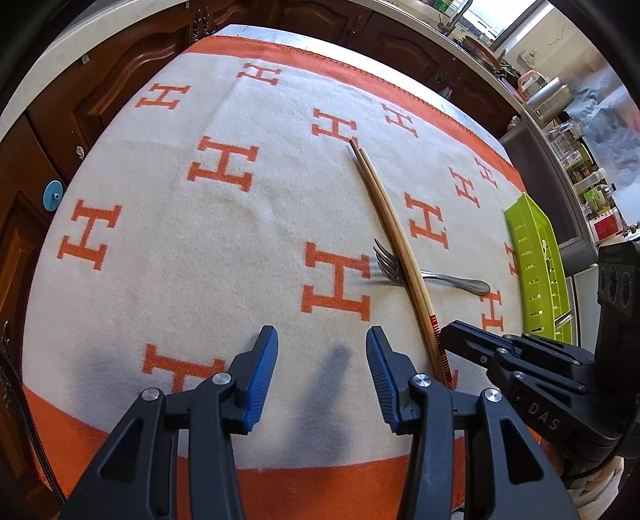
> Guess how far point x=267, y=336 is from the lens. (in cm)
approx. 11.1 centimeters
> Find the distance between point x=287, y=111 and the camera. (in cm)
approx. 19.2 centimeters
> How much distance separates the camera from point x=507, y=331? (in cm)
approx. 20.8 centimeters
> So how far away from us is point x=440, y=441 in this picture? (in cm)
approx. 4.9 centimeters
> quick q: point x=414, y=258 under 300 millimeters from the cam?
yes
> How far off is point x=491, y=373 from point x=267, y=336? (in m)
approx. 0.129 meters
